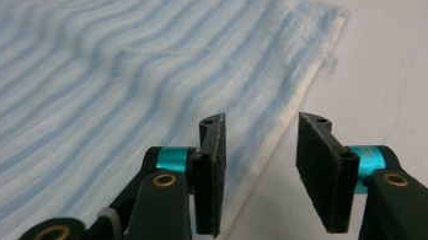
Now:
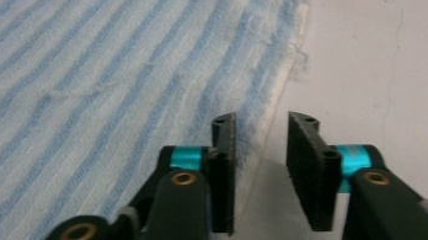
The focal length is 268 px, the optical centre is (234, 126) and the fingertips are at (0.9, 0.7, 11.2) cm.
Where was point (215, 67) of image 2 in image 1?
[258, 59]
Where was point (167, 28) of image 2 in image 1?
[225, 22]
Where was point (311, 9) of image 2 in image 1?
[347, 21]
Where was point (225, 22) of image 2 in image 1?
[272, 20]
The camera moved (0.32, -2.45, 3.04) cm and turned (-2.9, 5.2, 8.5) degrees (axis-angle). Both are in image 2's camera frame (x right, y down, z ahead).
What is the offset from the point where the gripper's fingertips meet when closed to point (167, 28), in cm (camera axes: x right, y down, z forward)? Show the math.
Same point in image 1: (225, 22)
Lens distortion: small
With the camera's turn undone = (225, 22) rotated by (2.9, -5.2, -8.5) degrees = (183, 9)
Disparity in y = 9 - 28 = -19 px
Pixels from centre = 9 - 126 = -117 px
Depth = (focal length * move down - pixels from centre * move ahead) / disparity = (268 * (-2.45) - (-117) * 3.04) / (-19) = (-656.6 - (-355.68)) / (-19) = -300.92 / (-19) = 15.8 cm
Right of the camera = (x - centre x) * depth / focal length = (167 - 234) * 15.8 / 268 = -4.0 cm
Down from the camera = (y - centre y) * depth / focal length = (28 - 126) * 15.8 / 268 = -5.8 cm
From the fingertips = (right, down, depth) - fingertips = (-4.0, -5.8, 15.8) - (0.9, 0.7, 11.2) = (-4.9, -6.5, 4.6) cm
If I closed now, would that point be between the fingertips? no
